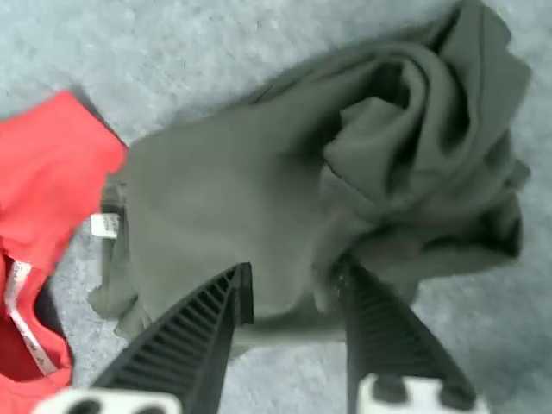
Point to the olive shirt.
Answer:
(345, 172)

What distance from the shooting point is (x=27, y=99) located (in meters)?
0.272

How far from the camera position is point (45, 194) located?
25.2 centimetres

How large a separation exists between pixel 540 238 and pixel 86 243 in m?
0.275

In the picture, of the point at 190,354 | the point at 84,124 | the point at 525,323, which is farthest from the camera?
the point at 84,124

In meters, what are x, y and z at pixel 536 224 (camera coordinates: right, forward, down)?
(0.140, 0.209, 0.009)

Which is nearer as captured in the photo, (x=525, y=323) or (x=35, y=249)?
(x=525, y=323)

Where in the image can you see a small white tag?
(105,226)

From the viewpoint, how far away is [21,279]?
0.846 ft

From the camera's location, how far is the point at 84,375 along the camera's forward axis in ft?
0.898

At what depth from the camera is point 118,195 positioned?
0.803 ft

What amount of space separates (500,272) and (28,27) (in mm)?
340

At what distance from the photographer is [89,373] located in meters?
0.273

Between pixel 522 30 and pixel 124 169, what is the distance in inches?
9.11

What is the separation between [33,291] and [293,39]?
23.2 centimetres

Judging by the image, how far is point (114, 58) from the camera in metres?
0.256

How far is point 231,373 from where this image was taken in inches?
9.89

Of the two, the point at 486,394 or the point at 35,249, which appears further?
the point at 35,249

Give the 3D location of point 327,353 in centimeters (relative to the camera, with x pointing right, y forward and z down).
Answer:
(3.2, 23.7, 8.8)
